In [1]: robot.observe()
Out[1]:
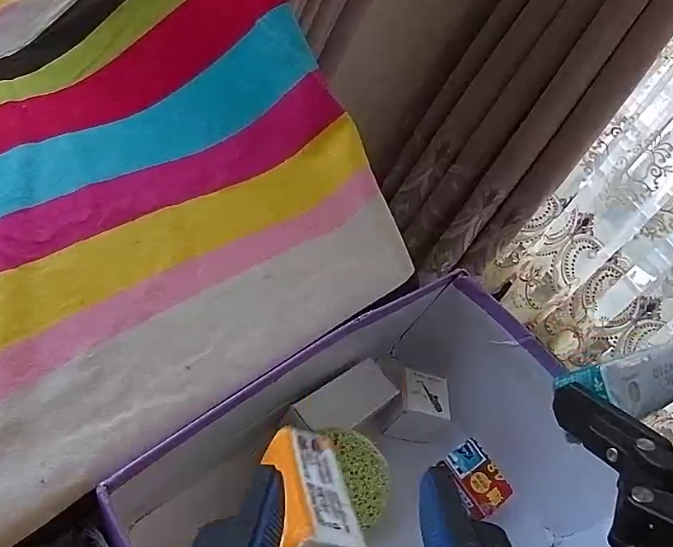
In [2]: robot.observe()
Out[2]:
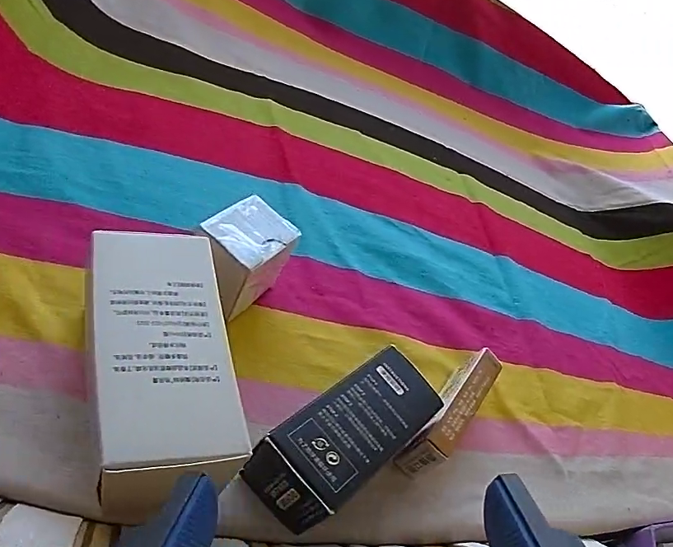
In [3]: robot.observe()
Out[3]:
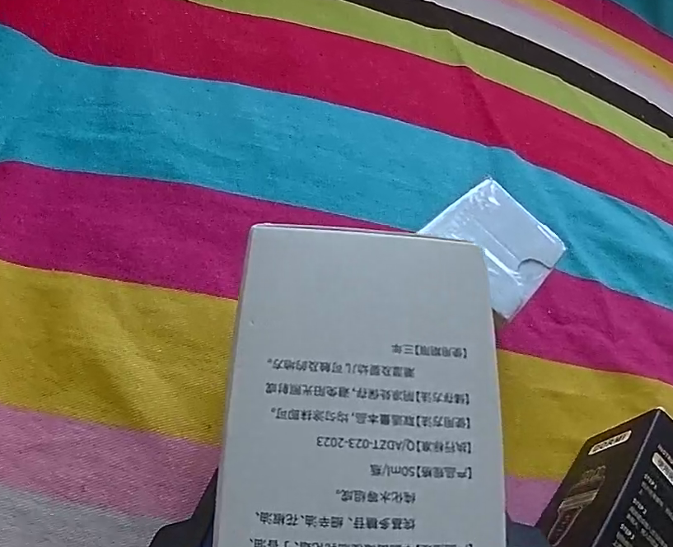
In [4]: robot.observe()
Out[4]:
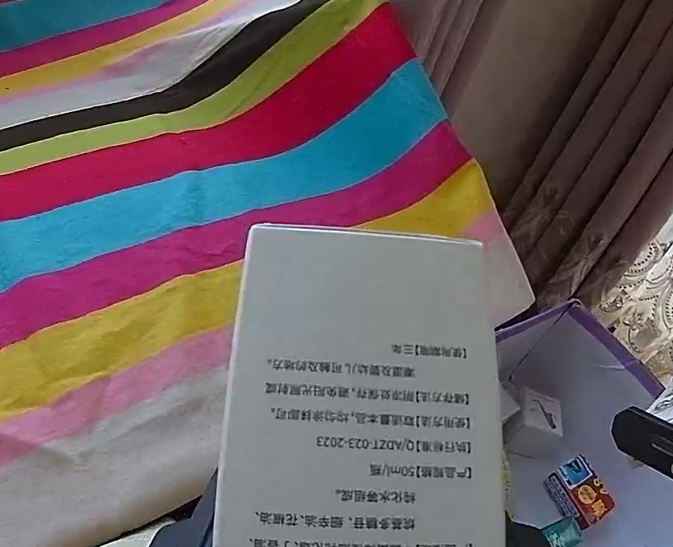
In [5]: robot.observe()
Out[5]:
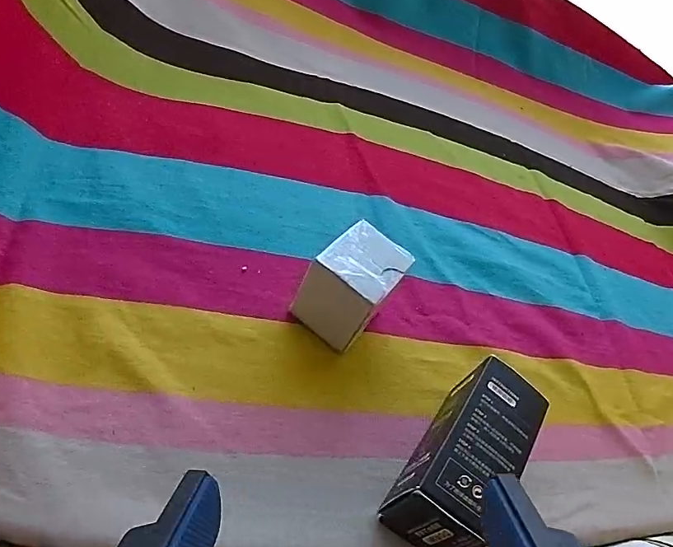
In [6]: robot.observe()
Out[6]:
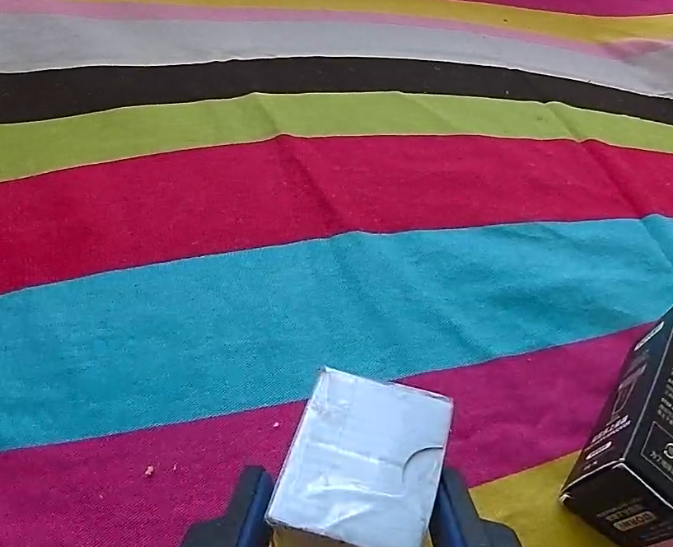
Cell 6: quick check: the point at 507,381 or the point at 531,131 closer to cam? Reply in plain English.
Depth-wise, of the point at 507,381 and the point at 531,131, the nearer is the point at 507,381.
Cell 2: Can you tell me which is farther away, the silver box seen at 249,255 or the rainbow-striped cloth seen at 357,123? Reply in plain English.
Of the pair the silver box seen at 249,255 and the rainbow-striped cloth seen at 357,123, the one farther out is the rainbow-striped cloth.
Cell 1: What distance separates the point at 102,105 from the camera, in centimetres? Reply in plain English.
The range from the camera to the point at 102,105 is 34.9 centimeters.
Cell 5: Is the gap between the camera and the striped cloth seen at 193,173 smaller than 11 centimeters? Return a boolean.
False
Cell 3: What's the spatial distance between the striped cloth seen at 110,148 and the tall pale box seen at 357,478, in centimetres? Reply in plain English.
The actual distance between the striped cloth seen at 110,148 and the tall pale box seen at 357,478 is close to 14.9 centimeters.
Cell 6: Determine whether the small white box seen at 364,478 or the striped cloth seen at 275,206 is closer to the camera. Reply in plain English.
When the small white box seen at 364,478 and the striped cloth seen at 275,206 are compared by distance to the camera, the closer is the small white box.
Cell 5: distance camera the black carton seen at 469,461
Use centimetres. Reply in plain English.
The camera's distance to the black carton seen at 469,461 comes out to 17.7 centimeters.
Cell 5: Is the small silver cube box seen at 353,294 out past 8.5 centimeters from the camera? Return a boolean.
True
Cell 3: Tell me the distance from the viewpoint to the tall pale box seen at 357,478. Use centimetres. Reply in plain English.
The camera's distance to the tall pale box seen at 357,478 comes out to 7.7 centimeters.
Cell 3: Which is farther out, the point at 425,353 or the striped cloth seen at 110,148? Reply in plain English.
Of the point at 425,353 and the striped cloth seen at 110,148, the more remote from the camera is the striped cloth seen at 110,148.
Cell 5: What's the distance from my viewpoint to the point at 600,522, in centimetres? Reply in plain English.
The depth of the point at 600,522 is 22.3 centimeters.
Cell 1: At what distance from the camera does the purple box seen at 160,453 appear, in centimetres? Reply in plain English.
The purple box seen at 160,453 is at a depth of 19.7 centimeters.
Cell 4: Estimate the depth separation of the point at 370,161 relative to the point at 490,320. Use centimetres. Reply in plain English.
Subtracting the depth of the point at 490,320 from that of the point at 370,161 gives 33.8 centimeters.
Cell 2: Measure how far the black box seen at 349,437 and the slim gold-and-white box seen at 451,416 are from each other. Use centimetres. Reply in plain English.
The black box seen at 349,437 and the slim gold-and-white box seen at 451,416 are 6.4 centimeters apart.
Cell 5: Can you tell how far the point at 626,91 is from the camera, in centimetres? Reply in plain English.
The photo places the point at 626,91 at a depth of 61.2 centimeters.
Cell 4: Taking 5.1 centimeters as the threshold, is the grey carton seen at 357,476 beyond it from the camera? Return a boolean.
True
